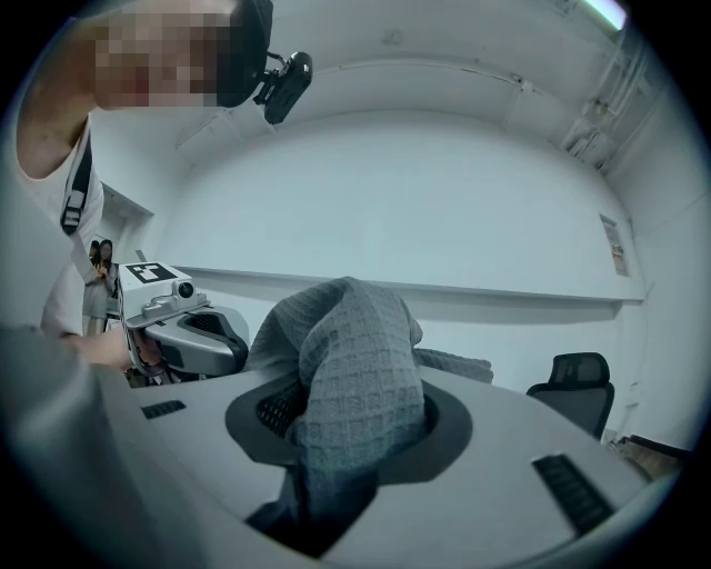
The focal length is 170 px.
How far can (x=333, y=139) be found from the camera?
1.075 m

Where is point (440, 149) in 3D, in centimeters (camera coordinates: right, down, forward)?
(58.2, -86.9, 86.3)

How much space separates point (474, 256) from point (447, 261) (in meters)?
0.144

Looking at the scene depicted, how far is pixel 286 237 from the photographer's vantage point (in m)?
0.916

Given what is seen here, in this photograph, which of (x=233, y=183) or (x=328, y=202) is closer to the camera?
(x=328, y=202)

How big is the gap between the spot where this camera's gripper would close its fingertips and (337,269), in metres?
0.695

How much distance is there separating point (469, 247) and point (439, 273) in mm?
210

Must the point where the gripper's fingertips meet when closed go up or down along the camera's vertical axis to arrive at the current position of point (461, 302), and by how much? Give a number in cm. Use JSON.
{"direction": "down", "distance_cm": 5.8}

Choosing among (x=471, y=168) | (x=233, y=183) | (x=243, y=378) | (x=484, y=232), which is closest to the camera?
(x=243, y=378)

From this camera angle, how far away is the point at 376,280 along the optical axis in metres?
0.735

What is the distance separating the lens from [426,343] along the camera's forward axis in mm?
760

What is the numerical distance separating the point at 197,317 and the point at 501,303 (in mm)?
1116

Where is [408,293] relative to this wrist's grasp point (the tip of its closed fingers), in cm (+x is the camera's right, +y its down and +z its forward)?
(29.5, 1.3, 72.9)

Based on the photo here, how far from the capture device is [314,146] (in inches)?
43.09

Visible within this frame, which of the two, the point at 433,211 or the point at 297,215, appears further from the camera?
the point at 297,215

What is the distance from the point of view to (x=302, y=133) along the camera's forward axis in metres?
1.185

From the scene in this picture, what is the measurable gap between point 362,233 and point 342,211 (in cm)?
18.9

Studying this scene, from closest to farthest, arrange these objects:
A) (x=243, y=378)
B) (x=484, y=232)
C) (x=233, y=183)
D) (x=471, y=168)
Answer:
(x=243, y=378)
(x=484, y=232)
(x=471, y=168)
(x=233, y=183)

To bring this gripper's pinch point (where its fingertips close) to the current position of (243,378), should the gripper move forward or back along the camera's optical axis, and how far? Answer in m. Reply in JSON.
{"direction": "back", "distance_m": 0.037}

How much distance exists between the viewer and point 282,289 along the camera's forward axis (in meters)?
1.000

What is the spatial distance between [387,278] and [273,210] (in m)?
0.848

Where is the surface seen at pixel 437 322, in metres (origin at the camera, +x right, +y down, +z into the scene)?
(0.424, 0.208, 0.772)

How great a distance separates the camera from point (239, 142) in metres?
1.452

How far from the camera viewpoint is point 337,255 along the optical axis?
0.813 m

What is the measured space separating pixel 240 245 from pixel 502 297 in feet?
5.255

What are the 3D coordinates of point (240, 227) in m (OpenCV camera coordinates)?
(-0.788, -0.380, 1.027)

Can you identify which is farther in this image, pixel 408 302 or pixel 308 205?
pixel 308 205
